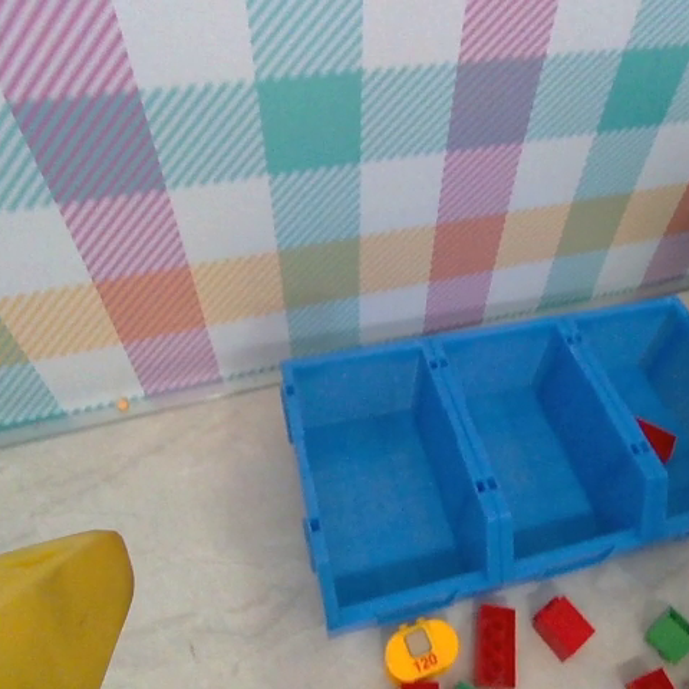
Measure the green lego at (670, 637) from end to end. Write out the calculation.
Real span ≈ 3.8 cm
Endpoints: (657, 651), (686, 621)
Span in the image = √((686 − 657)² + (651 − 621)²) = 42 px
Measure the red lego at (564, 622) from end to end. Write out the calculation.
Real span ≈ 4.0 cm
Endpoints: (545, 641), (578, 611)
Span in the image = √((578 − 545)² + (641 − 611)²) = 45 px
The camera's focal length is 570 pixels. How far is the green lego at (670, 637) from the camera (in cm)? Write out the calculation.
Depth = focal length × real span ÷ span in the image = 570 × 3.8 ÷ 42 = 51.6 cm
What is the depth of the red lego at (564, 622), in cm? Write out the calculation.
Depth = focal length × real span ÷ span in the image = 570 × 4.0 ÷ 45 = 50.7 cm
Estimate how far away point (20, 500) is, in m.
0.558
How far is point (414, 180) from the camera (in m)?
0.571
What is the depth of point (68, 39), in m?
0.383
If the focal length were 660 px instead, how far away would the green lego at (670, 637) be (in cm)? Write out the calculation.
Depth = focal length × real span ÷ span in the image = 660 × 3.8 ÷ 42 = 59.7 cm
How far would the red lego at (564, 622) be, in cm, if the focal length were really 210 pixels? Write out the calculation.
Depth = focal length × real span ÷ span in the image = 210 × 4.0 ÷ 45 = 18.7 cm
